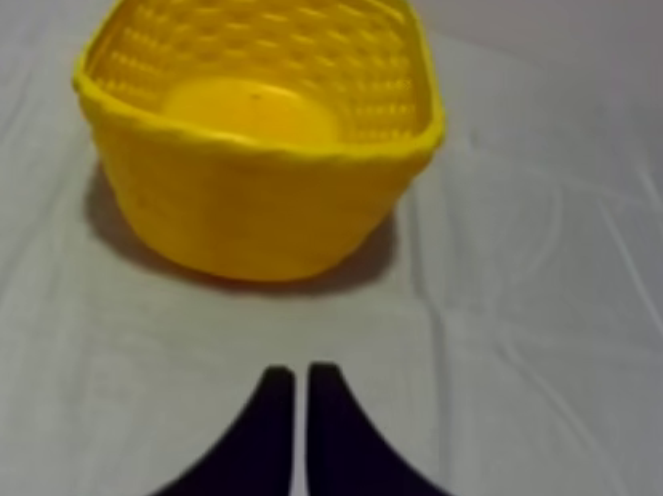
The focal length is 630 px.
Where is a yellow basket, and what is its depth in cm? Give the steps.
Pixel: (249, 208)
Edges: (90, 125), (446, 125)
Apparent size = 446 - 90 = 356 px
Physical size ~ 16.6 cm
Depth = focal length * physical size / apparent size = 630 * 16.6 / 356 = 29.4 cm
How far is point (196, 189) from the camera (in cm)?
27.1
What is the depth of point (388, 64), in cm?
40.7
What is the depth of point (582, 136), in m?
0.551
